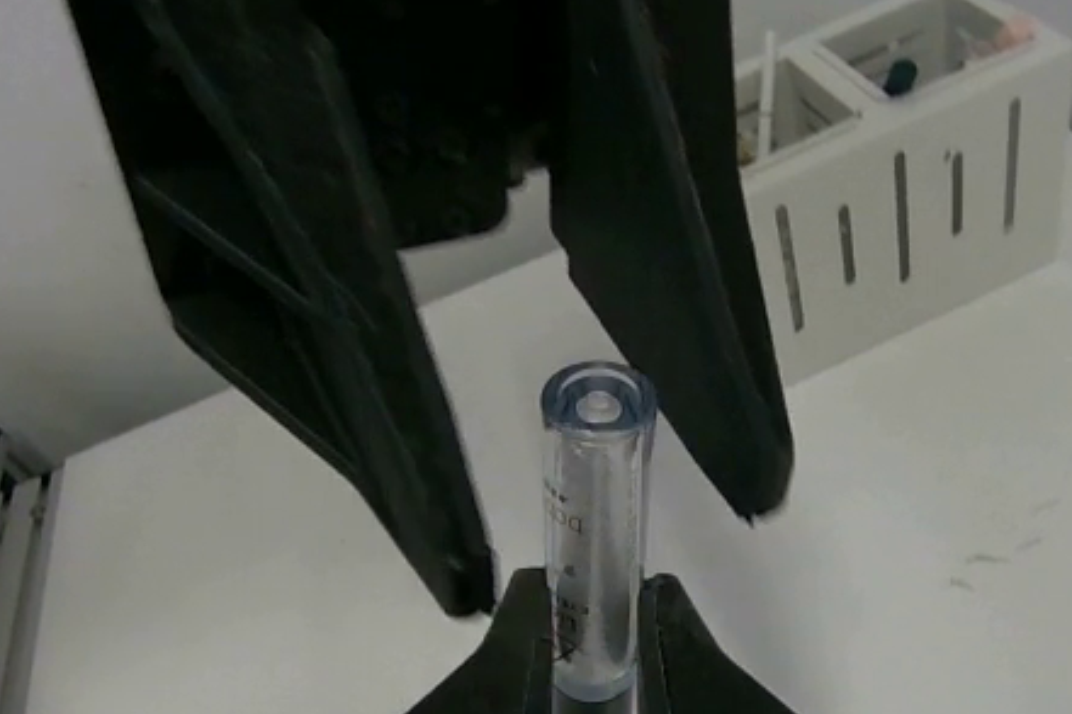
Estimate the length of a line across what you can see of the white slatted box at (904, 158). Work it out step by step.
Real size ≈ 16.2 cm
Opposite edges: (845, 20), (966, 301)
Apparent size = √((966 - 845)² + (301 - 20)²) = 306 px
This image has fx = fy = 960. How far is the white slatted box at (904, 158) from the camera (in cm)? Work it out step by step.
Depth = focal length · real size / apparent size = 960 · 16.2 / 306 = 50.8 cm
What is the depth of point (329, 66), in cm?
10.6
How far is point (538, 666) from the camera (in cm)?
10.7
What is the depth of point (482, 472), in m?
0.539
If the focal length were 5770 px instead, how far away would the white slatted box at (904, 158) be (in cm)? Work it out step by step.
Depth = focal length · real size / apparent size = 5770 · 16.2 / 306 = 305.5 cm
